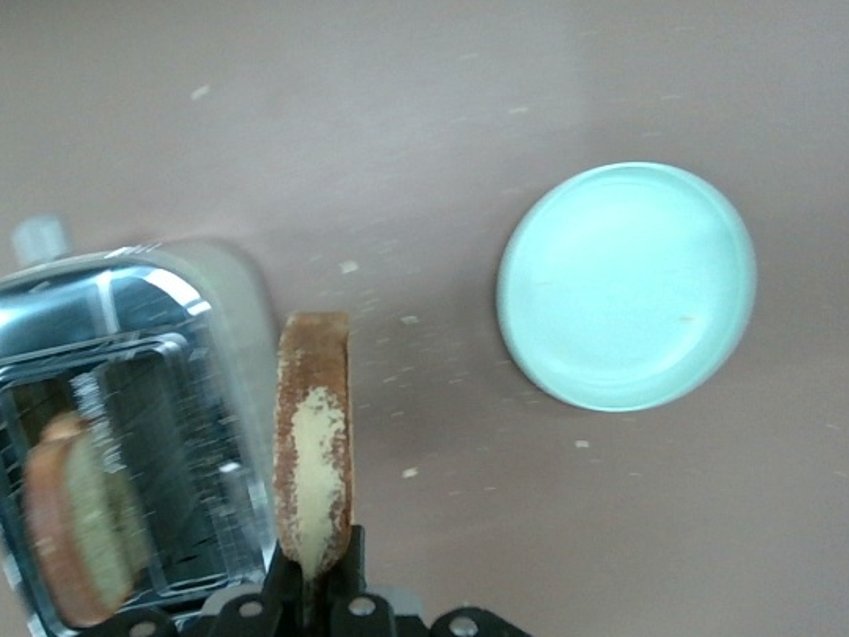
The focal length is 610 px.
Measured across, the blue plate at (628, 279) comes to 20 centimetres.
